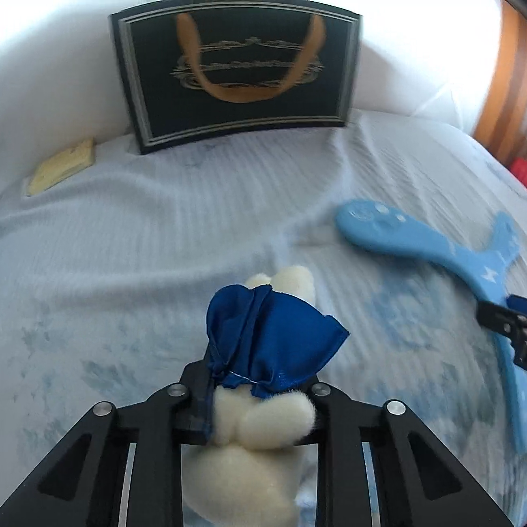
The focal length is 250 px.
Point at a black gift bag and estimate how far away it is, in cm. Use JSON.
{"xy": [234, 69], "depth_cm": 19.0}
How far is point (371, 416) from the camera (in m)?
0.067
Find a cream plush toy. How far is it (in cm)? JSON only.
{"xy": [254, 454], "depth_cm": 6.8}
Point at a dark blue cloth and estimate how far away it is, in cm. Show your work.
Pixel: (275, 333)
Opposite edges: (205, 325), (330, 359)
Size in pixels = sqrt((330 - 205)^2 + (359 - 325)^2) = 130 px
Real size ≈ 4.7 cm
Distance = focal length * real size / size in pixels = 250 * 4.7 / 130 = 9.0 cm
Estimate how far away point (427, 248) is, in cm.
15.0
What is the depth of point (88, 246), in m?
0.170
